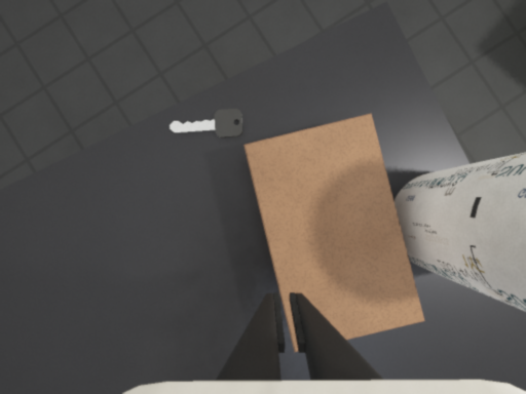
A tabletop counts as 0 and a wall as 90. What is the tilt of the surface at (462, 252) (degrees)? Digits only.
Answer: 90
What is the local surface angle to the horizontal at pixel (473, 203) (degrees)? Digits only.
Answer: 90
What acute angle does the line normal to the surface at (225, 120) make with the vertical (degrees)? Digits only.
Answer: 0
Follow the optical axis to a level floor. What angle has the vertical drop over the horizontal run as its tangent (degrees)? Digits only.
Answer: 88
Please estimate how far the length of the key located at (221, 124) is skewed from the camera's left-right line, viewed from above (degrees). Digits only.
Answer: 4
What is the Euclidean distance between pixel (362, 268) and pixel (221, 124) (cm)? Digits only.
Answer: 13
